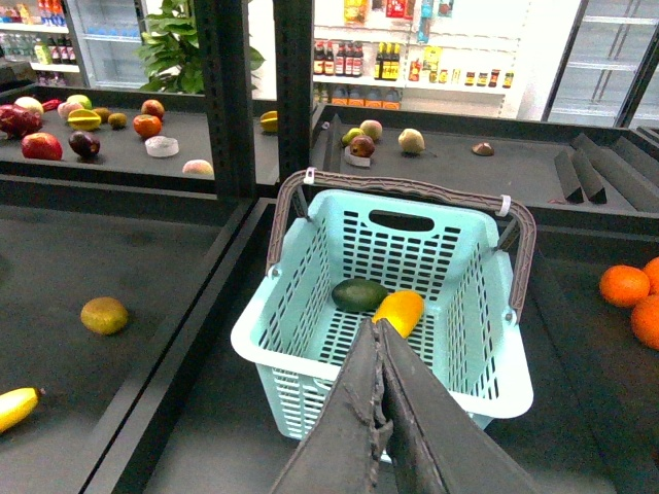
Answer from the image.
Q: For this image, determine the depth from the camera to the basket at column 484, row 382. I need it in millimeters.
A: Roughly 459 mm from the viewpoint.
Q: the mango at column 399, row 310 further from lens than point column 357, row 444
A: yep
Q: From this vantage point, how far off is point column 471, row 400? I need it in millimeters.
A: Roughly 370 mm from the viewpoint.
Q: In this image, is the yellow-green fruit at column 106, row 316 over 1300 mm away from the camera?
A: nope
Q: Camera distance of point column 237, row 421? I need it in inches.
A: 22 in, roughly.
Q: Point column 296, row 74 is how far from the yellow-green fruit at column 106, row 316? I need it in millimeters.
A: Roughly 563 mm.
